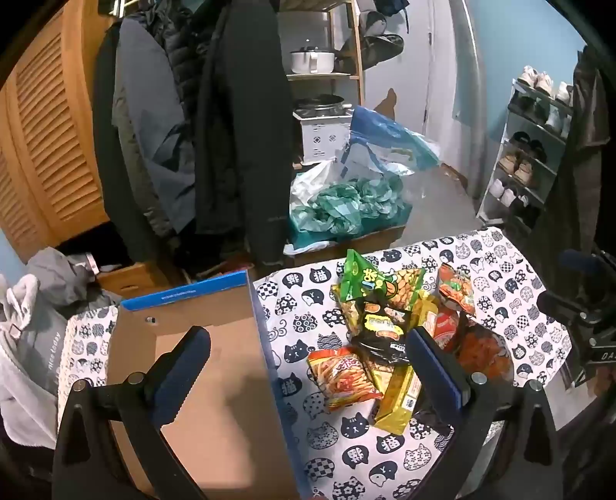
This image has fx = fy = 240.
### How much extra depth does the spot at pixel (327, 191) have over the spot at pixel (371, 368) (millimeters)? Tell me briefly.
It's 254 millimetres deeper.

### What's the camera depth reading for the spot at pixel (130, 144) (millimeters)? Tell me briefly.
Depth: 367 millimetres.

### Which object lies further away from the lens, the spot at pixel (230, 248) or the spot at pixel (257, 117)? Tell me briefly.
The spot at pixel (230, 248) is deeper.

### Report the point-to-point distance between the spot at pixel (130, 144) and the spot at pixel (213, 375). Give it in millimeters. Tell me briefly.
Around 503 millimetres, point to point.

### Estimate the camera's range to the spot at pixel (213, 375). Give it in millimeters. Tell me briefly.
About 317 millimetres from the camera.

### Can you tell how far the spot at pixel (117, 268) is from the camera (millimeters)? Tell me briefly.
Depth: 713 millimetres.

